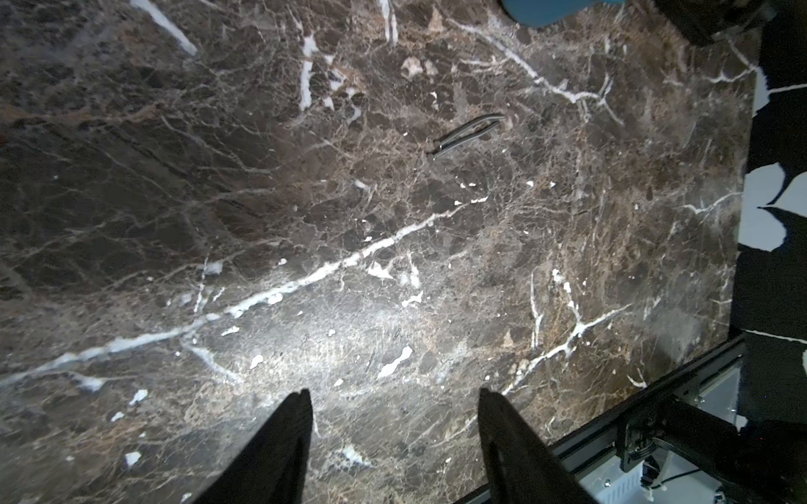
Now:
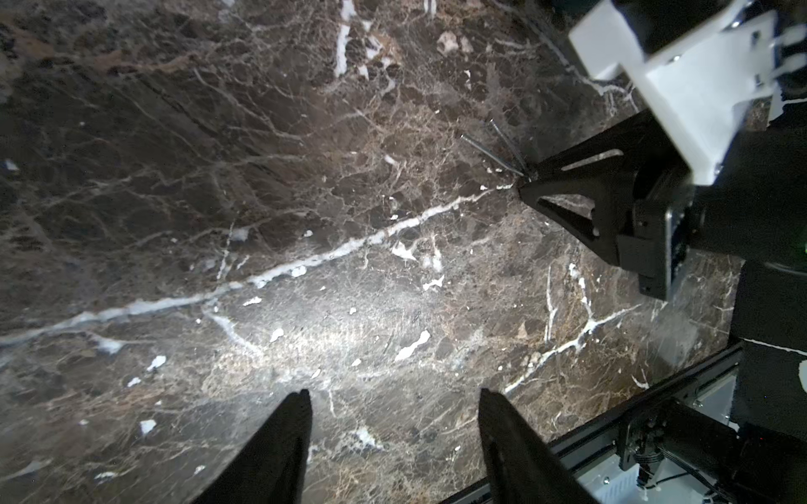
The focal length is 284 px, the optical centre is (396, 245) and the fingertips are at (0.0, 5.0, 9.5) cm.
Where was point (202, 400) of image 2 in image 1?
[186, 429]
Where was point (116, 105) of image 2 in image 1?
[88, 157]
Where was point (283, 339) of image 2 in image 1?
[263, 365]
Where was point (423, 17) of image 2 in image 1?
[385, 46]
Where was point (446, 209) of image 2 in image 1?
[420, 227]
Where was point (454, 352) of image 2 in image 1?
[439, 365]
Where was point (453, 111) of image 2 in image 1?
[422, 132]
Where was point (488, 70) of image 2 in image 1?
[454, 90]
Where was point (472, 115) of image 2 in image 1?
[441, 134]
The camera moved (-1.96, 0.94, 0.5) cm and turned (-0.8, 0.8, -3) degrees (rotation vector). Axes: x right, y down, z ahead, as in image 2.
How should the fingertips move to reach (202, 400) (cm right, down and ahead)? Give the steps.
In image 1: (186, 429)
Lens distortion: small
Without the rotation = (186, 429) rotated by (0.8, -0.8, 3) degrees = (172, 414)
Shift in x = 172 - 202 = -30 px
Pixels from centre = 172 - 396 = -224 px
Depth = (focal length × move right - pixels from centre × move ahead) / shift = (284 × (-1.96) - (-224) × 0.5) / (-30) = (-556.64 - (-112)) / (-30) = -444.64 / (-30) = 14.8 cm
Right of the camera ≈ -10.1 cm
Down from the camera ≈ 7.6 cm
From the fingertips = (right, down, depth) - fingertips = (-10.1, 7.6, 14.8) - (0.0, 5.0, 9.5) = (-10.1, 2.6, 5.3) cm
Between the fingers? no
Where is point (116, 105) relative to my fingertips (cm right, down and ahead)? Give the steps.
In image 1: (88, 157)
Lens distortion: small
Without the rotation = (88, 157) rotated by (0.8, -0.8, 3) degrees = (83, 135)
Shift in x = 83 - 116 = -33 px
Pixels from centre = 83 - 396 = -313 px
Depth = (focal length × move right - pixels from centre × move ahead) / shift = (284 × (-1.96) - (-313) × 0.5) / (-33) = (-556.64 - (-156.5)) / (-33) = -400.14 / (-33) = 12.1 cm
Right of the camera ≈ -12.0 cm
Down from the camera ≈ -5.6 cm
From the fingertips = (right, down, depth) - fingertips = (-12.0, -5.6, 12.1) - (0.0, 5.0, 9.5) = (-12.0, -10.6, 2.6) cm
Between the fingers? no
